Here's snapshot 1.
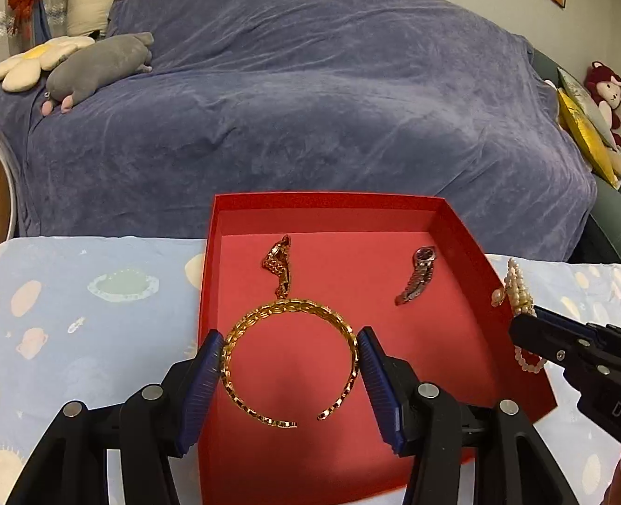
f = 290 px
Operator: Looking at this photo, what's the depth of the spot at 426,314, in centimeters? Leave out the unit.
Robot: 24.1
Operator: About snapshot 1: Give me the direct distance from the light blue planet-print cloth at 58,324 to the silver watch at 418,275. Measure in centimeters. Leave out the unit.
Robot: 34.3
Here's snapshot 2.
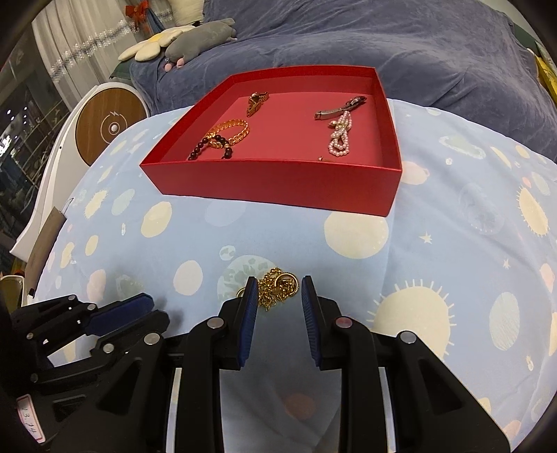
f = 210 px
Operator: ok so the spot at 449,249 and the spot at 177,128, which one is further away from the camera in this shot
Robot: spot at 177,128
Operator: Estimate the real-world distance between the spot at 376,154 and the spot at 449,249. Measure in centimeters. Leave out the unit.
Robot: 11.7
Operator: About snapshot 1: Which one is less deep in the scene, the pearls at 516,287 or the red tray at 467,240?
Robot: pearls
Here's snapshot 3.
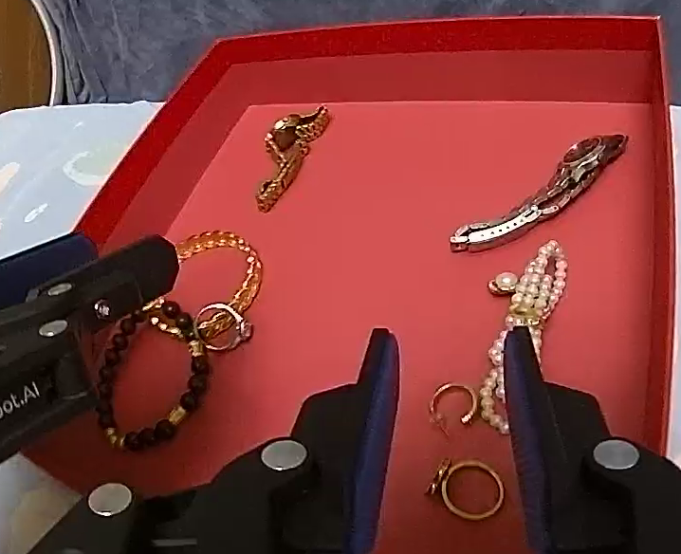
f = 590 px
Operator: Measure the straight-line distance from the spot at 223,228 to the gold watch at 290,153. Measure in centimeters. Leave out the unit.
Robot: 5.1
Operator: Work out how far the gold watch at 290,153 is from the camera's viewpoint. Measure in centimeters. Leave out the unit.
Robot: 29.4
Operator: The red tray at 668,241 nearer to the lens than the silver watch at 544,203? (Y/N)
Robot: Y
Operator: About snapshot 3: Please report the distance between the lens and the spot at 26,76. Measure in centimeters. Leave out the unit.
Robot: 101.6
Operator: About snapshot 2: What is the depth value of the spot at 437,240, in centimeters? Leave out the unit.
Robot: 13.4
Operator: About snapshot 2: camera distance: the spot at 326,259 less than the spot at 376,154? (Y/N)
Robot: Y
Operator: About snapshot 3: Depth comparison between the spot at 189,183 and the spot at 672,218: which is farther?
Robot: spot at 189,183
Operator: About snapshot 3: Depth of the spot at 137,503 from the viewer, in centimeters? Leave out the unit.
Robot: 7.7
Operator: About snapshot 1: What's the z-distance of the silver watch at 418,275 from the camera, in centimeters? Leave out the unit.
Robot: 26.5
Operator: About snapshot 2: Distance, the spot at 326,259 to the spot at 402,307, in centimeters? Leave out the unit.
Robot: 6.4
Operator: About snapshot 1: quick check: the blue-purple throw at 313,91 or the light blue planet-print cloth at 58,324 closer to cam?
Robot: light blue planet-print cloth
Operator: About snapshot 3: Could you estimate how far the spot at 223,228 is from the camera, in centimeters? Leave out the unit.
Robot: 28.8
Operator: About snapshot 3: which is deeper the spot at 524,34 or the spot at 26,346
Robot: spot at 524,34
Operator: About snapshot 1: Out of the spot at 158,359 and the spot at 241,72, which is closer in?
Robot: spot at 158,359
